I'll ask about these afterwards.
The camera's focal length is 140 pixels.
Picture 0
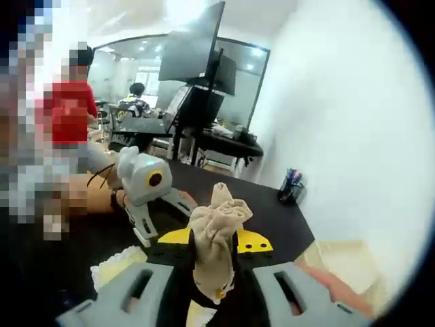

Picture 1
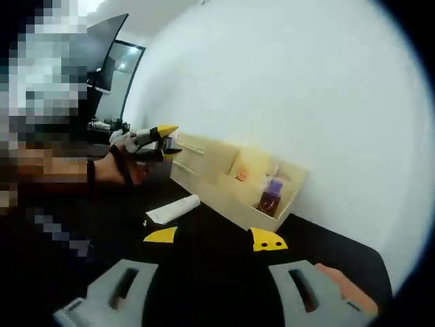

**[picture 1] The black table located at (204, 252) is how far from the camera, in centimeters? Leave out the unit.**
18.1

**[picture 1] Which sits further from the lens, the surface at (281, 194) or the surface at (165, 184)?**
surface at (165, 184)

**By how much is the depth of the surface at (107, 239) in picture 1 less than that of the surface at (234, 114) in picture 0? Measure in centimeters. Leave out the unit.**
225.7

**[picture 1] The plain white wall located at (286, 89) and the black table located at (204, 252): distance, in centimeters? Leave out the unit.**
51.2

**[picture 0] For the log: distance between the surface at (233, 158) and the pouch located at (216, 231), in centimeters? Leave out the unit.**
240.3

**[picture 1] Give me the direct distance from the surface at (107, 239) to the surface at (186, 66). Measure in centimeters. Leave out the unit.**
101.2

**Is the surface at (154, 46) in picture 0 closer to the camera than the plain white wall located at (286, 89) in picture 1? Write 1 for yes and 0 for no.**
0

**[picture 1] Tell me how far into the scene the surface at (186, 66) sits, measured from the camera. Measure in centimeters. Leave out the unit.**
80.3

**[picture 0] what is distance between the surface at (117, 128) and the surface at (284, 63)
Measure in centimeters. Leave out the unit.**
150.9

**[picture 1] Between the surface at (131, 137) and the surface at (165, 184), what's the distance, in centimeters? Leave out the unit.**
16.9

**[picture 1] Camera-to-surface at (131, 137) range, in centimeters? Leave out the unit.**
28.7

